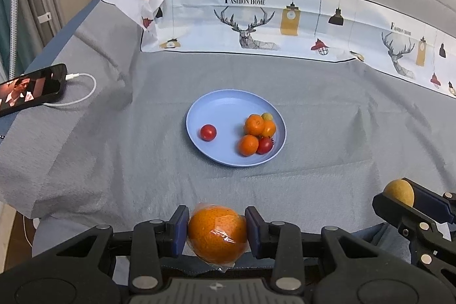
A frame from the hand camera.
Query: For a robot that picked up the red tomato at (208, 132), which way would it carry it to reach the printed cloth at (291, 22), left or right in the frame?
Result: Right.
Query: quick one: in the image, would the printed cloth at (291, 22) go down or up to get to the red tomato at (208, 132)?
Result: Down.
Query: Which is true of the phone compared with the red tomato at (208, 132): it is farther from the camera, or it is closer to the camera?
Result: Closer.
Query: To reach the printed cloth at (291, 22), which is stationary, would the phone move closer to the camera or farther from the camera?
Result: Farther.
Query: The phone is the goal: which vertical direction on screen gets the printed cloth at (291, 22) there?
Result: Down.
Query: which way does the printed cloth at (291, 22) move in the image to get to the blue plate at (219, 107), up or down?
Result: Down.
